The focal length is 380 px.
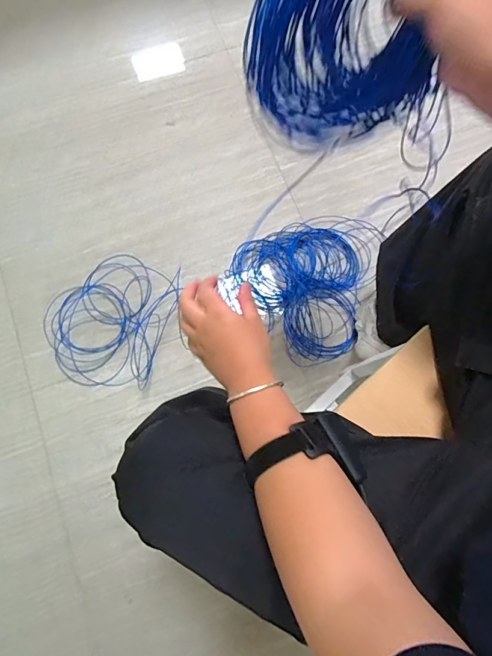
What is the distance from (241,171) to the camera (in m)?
1.067

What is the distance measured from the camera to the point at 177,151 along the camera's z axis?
3.572 ft

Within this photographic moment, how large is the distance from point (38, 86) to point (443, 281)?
1.315 m

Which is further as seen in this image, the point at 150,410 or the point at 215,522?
the point at 150,410

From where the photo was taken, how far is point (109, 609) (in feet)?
2.755

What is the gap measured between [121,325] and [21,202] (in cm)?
47.8

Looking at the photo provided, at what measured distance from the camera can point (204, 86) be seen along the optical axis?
3.690ft

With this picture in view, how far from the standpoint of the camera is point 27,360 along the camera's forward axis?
0.961m

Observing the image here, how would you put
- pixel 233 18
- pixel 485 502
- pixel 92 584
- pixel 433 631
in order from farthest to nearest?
pixel 233 18
pixel 92 584
pixel 485 502
pixel 433 631

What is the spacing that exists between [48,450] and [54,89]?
1071 millimetres

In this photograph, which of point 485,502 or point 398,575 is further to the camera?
point 485,502

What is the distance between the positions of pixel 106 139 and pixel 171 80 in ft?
0.867

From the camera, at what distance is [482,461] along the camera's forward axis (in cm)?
36.3

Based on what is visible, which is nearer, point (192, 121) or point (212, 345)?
point (212, 345)

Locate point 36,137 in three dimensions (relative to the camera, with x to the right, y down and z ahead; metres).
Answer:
(-0.620, -0.563, 1.116)

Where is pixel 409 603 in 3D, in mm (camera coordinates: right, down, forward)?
(111, 186, 255)

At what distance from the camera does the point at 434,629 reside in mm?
243

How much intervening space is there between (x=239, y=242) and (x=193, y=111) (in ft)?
1.403

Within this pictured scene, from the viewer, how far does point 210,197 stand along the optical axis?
1.059 meters

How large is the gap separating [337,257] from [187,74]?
0.738m

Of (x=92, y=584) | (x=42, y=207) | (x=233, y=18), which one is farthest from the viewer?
(x=233, y=18)

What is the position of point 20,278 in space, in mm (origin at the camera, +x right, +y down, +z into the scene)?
(-608, -132, 1018)

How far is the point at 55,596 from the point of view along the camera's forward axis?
85.4 centimetres
